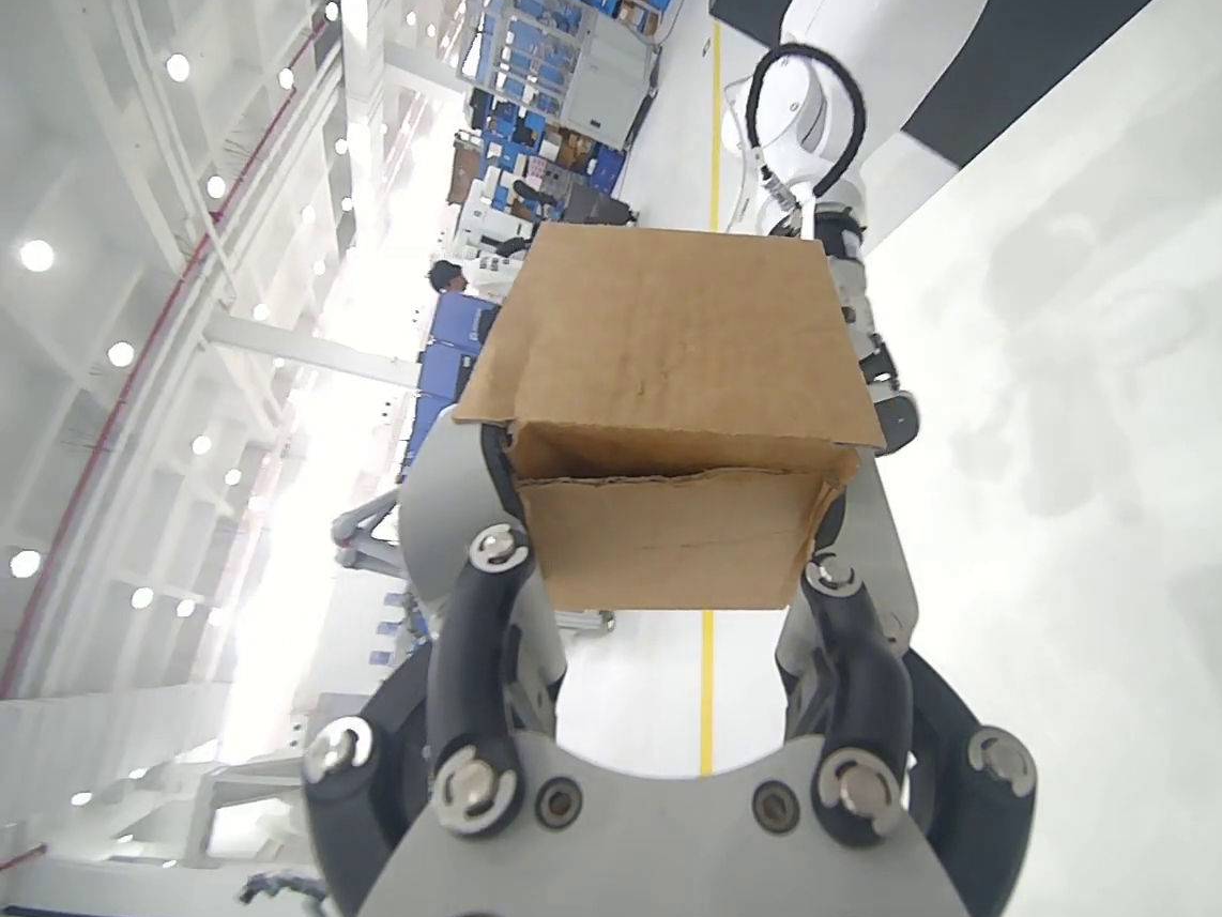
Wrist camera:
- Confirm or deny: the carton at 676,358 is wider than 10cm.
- No.
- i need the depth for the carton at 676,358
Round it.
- 11cm.
